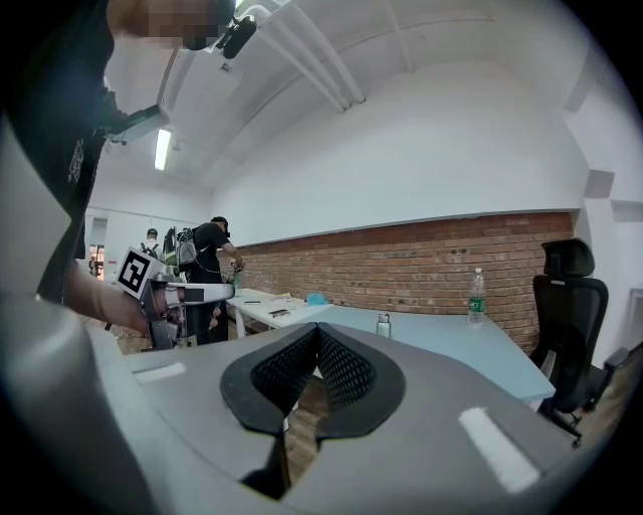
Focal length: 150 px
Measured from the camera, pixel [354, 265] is 123 centimetres away.
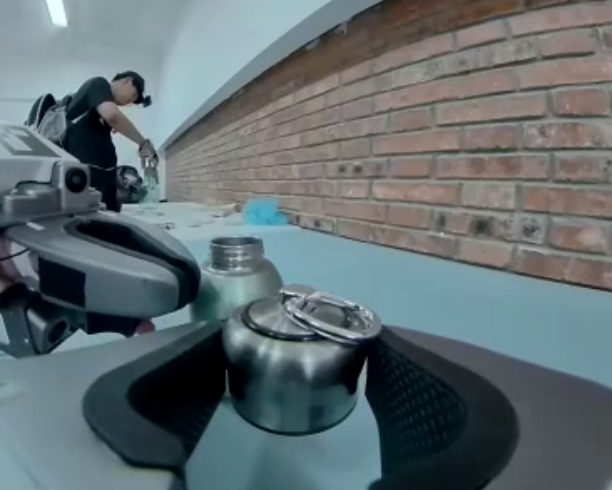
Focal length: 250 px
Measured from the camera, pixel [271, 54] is 75 centimetres away.
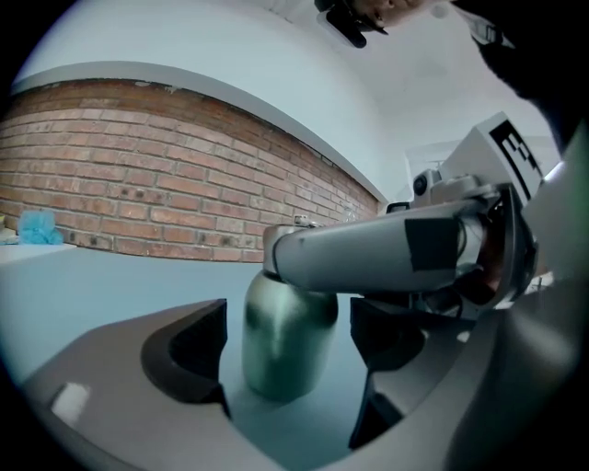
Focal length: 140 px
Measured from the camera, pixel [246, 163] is 53 centimetres away.
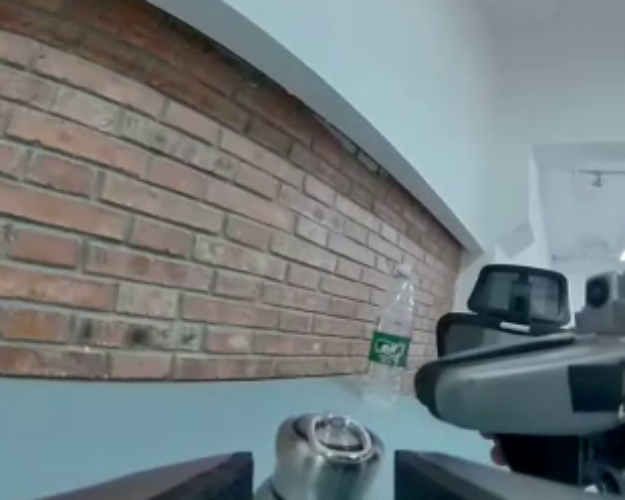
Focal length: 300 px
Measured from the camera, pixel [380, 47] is 76 centimetres away.
